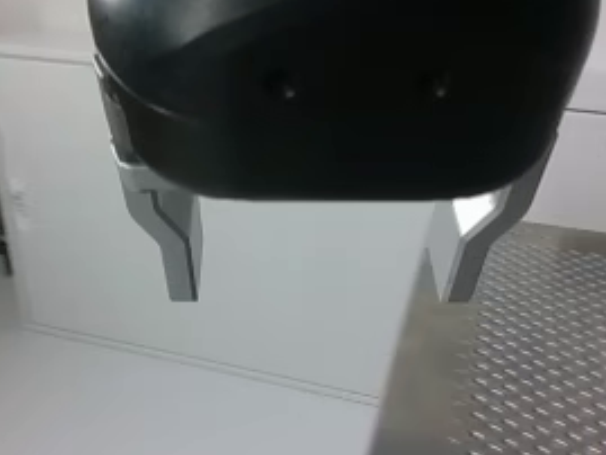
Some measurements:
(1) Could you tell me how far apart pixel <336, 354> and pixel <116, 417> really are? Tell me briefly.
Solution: roughly 0.49 m
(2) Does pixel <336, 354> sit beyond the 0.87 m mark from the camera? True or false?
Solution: True.
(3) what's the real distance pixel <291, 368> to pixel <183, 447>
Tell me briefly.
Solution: About 0.30 m apart.
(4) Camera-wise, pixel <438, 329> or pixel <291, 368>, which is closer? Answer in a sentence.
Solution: That's pixel <438, 329>.
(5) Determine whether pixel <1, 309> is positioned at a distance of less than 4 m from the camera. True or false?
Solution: True.
